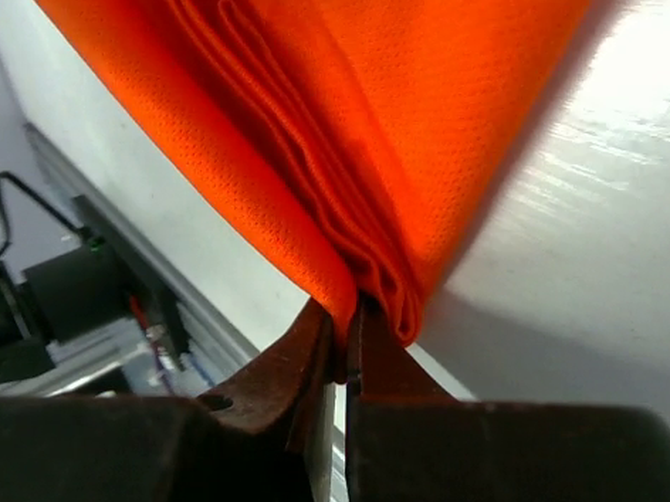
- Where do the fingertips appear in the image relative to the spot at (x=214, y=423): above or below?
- In the image, the fingertips are above the spot at (x=214, y=423).
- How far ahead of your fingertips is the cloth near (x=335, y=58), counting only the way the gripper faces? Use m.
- Along where the gripper points, the separation between its tips and the cloth near (x=335, y=58) is 0.021 metres.
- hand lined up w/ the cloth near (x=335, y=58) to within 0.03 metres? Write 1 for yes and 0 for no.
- 0
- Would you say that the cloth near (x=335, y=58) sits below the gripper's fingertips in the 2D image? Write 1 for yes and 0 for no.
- 0.
